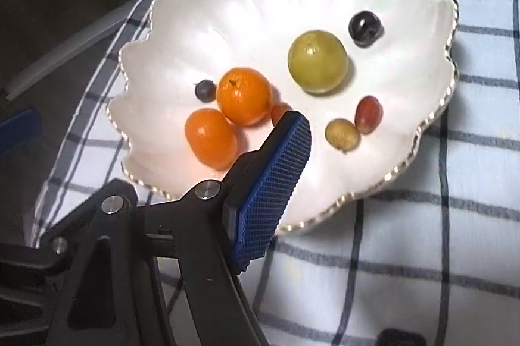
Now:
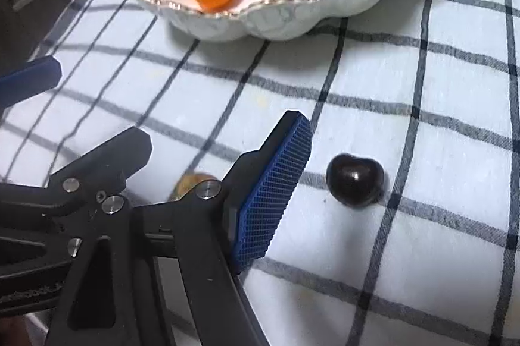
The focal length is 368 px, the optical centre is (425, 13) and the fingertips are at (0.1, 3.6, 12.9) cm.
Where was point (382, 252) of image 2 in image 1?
out of view
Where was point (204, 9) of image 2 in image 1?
[207, 168]
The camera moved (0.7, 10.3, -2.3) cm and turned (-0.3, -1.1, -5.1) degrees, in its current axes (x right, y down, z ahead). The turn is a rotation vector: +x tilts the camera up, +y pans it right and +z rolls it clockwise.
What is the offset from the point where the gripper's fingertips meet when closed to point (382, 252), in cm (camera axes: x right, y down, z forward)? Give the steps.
Same point in image 1: out of view, so can't triangulate
Depth ≈ 14.7 cm
Right of the camera ≈ -2.1 cm
Down from the camera ≈ 11.3 cm
Offset = (right, down, depth) - fingertips = (-2.1, 11.3, 14.7) - (0.1, 3.6, 12.9) = (-2.2, 7.7, 1.8) cm
Between the fingers? no
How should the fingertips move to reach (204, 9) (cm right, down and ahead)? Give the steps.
Same point in image 1: (207, 168)
Lens distortion: too large to triangulate
Depth ≈ 25.0 cm
Right of the camera ≈ -17.3 cm
Down from the camera ≈ -0.4 cm
Offset = (right, down, depth) - fingertips = (-17.3, -0.4, 25.0) - (0.1, 3.6, 12.9) = (-17.4, -4.0, 12.1) cm
Between the fingers? no
